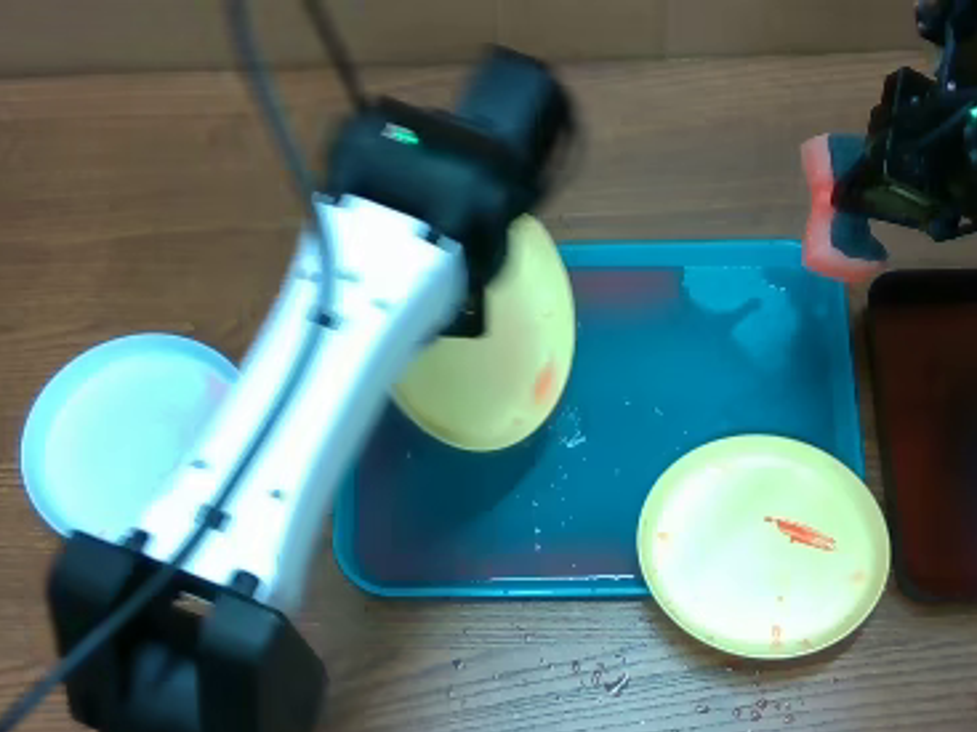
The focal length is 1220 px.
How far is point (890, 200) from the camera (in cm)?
68.8
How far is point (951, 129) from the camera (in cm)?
65.7
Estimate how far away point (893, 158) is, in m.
0.668
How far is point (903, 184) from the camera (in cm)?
67.1
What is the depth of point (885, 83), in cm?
68.0
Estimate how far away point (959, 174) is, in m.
0.663
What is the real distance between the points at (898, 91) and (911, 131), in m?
0.023
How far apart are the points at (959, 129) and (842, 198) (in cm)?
11.5
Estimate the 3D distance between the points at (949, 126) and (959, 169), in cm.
2.4
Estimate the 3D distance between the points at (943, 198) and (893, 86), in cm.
6.8
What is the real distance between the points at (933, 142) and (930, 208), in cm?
3.8
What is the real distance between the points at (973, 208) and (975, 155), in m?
0.052
